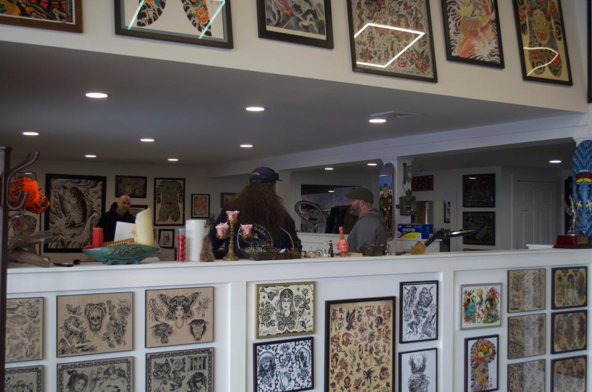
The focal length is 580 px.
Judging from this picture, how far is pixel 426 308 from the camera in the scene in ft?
11.4

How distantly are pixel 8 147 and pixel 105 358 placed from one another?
1028 mm

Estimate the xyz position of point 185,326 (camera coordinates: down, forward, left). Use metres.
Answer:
(0.63, 2.79, 0.53)

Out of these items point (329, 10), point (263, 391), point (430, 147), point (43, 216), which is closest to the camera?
point (263, 391)

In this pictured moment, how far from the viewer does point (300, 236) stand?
6965 mm

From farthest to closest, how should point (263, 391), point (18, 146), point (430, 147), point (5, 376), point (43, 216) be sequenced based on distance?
point (43, 216) → point (18, 146) → point (430, 147) → point (263, 391) → point (5, 376)

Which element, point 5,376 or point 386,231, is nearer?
point 5,376

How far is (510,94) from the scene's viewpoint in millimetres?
4289

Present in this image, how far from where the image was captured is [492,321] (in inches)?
146

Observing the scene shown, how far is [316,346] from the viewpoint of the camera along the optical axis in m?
3.14

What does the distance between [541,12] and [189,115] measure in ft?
9.91

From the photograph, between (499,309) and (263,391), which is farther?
(499,309)

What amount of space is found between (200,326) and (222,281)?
0.78 feet

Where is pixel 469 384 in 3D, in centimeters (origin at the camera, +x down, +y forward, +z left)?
(118, 362, -109)

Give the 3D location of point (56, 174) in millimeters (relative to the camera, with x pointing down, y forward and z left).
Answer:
(-375, 9914, 4103)

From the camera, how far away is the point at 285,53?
338 centimetres

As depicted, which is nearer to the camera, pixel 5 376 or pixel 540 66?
pixel 5 376

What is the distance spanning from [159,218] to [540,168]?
7.05 meters

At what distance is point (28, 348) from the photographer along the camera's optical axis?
8.14 ft

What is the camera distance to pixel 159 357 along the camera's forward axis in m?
2.74

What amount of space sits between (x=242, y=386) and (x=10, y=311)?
115cm

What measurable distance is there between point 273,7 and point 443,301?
202 cm

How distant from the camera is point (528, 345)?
3.88m
